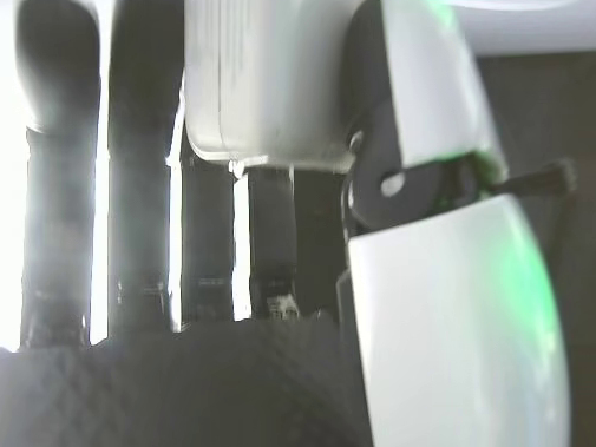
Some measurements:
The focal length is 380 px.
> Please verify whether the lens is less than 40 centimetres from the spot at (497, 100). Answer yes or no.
No
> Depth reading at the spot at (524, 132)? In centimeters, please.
58.7
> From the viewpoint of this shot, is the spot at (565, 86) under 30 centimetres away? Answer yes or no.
No
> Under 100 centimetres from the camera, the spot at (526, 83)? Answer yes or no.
Yes
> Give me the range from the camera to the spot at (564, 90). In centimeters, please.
55.4
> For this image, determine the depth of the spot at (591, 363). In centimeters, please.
63.6
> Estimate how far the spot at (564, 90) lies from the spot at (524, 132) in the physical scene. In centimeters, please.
7.3
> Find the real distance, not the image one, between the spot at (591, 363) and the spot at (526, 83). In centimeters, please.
48.9
